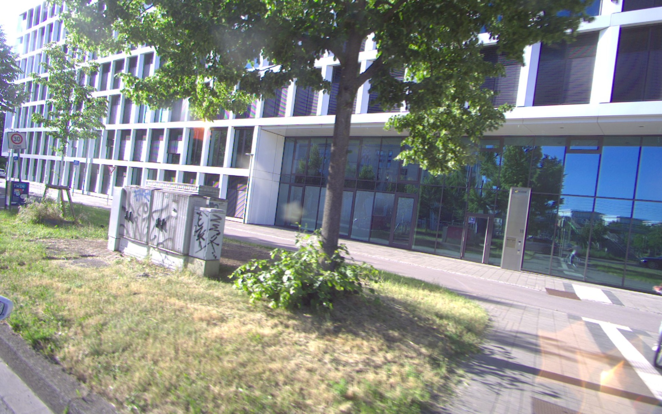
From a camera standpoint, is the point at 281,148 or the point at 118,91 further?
the point at 281,148

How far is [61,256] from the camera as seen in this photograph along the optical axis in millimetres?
6372

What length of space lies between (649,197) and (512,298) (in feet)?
31.5

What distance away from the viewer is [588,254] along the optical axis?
15130 millimetres

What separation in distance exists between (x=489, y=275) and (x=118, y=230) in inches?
495

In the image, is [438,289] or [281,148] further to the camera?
[281,148]

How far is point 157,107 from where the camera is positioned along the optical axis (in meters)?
5.54

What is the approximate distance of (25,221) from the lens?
32.8 ft

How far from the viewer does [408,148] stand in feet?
20.2

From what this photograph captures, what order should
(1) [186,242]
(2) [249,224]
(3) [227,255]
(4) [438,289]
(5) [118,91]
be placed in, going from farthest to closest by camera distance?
(2) [249,224], (3) [227,255], (4) [438,289], (1) [186,242], (5) [118,91]

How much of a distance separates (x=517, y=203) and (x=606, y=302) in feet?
19.5

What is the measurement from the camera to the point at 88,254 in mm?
6857

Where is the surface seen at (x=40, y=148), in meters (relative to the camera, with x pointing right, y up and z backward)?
(-37.10, 8.28, -43.26)

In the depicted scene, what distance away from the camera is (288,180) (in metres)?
26.1

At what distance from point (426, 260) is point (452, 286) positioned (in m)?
5.07

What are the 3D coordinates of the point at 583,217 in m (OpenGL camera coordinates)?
(11.30, -0.04, -15.30)

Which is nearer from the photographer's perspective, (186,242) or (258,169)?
(186,242)

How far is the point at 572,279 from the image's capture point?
50.4ft

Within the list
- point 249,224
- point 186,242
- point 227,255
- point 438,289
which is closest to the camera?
point 186,242

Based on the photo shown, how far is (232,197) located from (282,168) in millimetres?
4145

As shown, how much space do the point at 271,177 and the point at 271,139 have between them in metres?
2.57

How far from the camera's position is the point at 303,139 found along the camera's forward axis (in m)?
24.1

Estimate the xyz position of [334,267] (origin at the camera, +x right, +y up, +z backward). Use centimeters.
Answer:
(3, -75, -521)
